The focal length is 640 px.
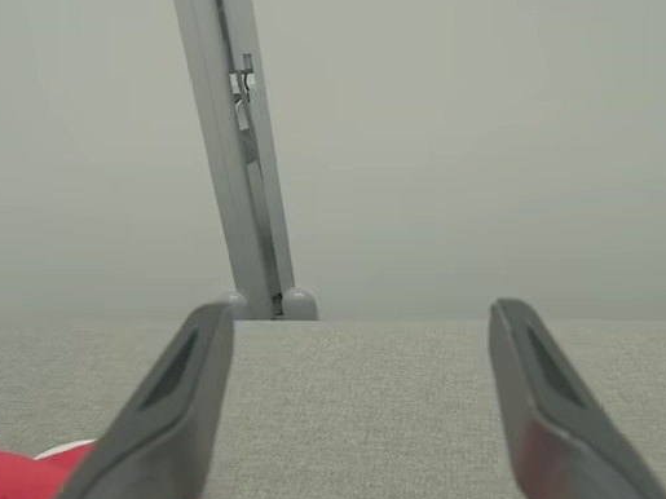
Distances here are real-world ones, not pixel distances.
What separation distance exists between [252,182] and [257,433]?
421 mm

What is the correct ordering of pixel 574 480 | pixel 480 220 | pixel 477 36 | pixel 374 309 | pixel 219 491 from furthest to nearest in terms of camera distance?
pixel 374 309 > pixel 480 220 > pixel 477 36 > pixel 219 491 > pixel 574 480

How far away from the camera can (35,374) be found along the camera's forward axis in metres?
0.392

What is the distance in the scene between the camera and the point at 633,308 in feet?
2.130

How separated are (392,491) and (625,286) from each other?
1.537 ft

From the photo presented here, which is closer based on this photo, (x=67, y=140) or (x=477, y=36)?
(x=477, y=36)

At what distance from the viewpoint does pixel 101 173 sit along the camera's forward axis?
712 millimetres

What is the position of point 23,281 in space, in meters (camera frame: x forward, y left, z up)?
(0.794, 0.380, -0.039)

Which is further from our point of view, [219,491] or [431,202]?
[431,202]

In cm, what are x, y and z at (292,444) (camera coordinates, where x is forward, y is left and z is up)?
(30.3, 1.9, -9.3)

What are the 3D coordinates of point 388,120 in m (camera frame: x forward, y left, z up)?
(0.629, -0.055, 0.127)

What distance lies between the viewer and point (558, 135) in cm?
59.6

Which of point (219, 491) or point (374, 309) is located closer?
point (219, 491)

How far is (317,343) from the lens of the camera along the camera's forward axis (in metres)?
0.400

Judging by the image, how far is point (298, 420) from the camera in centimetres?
31.9

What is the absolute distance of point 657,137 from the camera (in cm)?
57.6

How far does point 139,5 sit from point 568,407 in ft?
2.101

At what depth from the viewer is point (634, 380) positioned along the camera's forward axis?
329 millimetres

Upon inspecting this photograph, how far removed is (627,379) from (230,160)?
47.0 cm

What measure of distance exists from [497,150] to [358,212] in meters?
0.157

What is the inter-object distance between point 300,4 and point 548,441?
584 millimetres

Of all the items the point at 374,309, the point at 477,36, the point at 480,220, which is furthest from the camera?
the point at 374,309

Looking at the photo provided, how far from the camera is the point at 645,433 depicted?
0.944 ft
